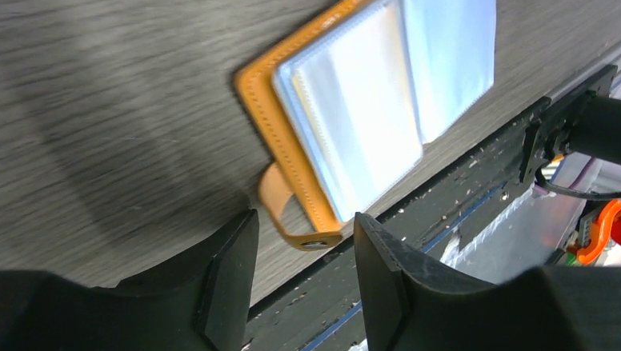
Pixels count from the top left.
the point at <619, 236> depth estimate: 69.0 centimeters
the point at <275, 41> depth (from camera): 12.6 centimeters
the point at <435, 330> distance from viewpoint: 5.5 centimeters
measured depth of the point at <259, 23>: 11.9 centimeters
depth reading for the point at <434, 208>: 26.5 centimeters
